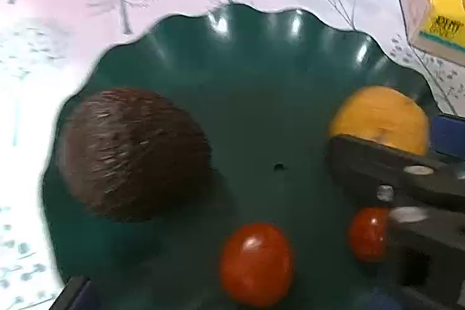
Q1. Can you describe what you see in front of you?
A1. I see a dark green, wavy-edged dish on a pale patterned cloth, holding a dark avocado, two small red tomatoes and a round yellow-orange fruit, with part of a black gripper on the right.

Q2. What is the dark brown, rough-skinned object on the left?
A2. It looks like an avocado.

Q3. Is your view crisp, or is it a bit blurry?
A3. It is a bit blurry, with soft edges on the objects.

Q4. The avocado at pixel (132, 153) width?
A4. 6.8 centimetres

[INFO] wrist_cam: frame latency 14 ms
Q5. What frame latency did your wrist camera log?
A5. The logged frame latency was 14 ms.

